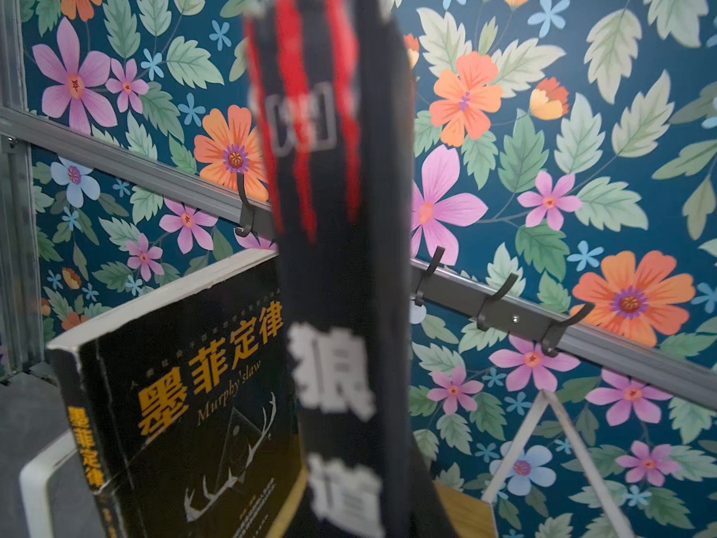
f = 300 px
Roughly how far is the point at (544, 200) from the point at (158, 169) in the actual scene? I need it in centimeters. Reply in plain English.
=> Around 46.8 cm, point to point.
does the point at (472, 106) exceed 70 cm in distance from the camera
Yes or no?
=> No.
Which one is farther, camera-wise: the point at (430, 199) or the point at (22, 41)? Reply in plain English.
=> The point at (22, 41) is farther.
what depth is the point at (544, 200) at
I need it in centimeters. Reply in plain English.
=> Close to 32.6 cm.
What's the depth to the point at (151, 149)? I need it in centimeters. Reply in plain English.
=> The point at (151, 149) sits about 41.5 cm away.
